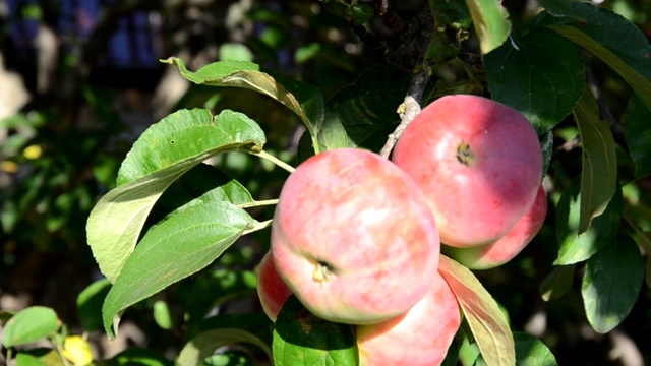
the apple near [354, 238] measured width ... 6.6 cm
